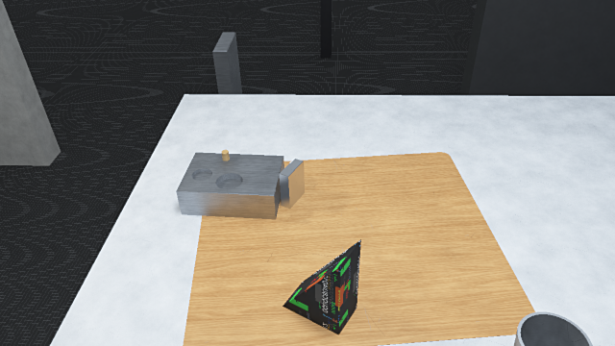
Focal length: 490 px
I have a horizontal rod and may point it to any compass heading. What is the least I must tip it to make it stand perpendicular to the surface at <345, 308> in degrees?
0°

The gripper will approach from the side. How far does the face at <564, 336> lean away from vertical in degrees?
5°

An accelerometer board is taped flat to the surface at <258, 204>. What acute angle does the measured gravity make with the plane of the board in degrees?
0°

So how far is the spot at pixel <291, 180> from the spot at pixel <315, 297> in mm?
236 mm

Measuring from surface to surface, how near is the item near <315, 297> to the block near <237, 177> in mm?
138 mm

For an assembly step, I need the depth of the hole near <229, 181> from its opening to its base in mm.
11 mm

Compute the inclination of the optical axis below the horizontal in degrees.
37°

